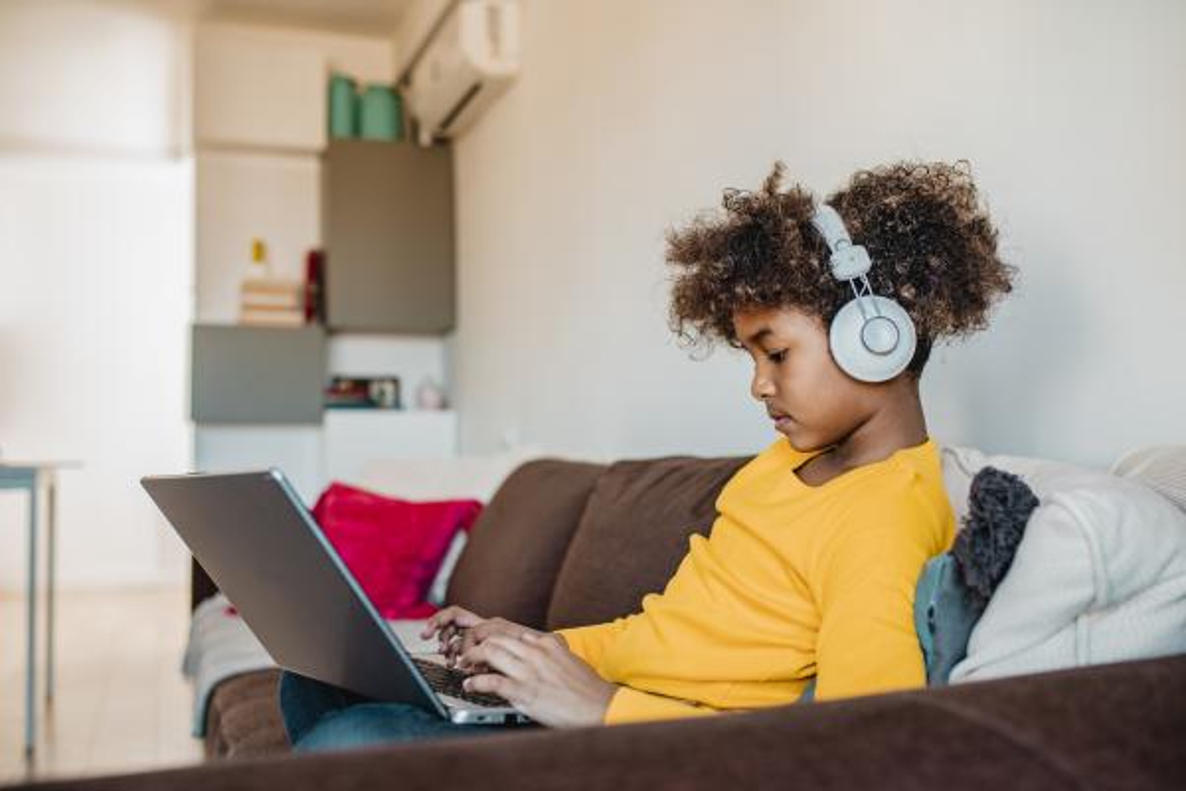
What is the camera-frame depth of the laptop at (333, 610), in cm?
108.2
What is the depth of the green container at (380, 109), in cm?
505.1
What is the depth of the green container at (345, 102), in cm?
507.8
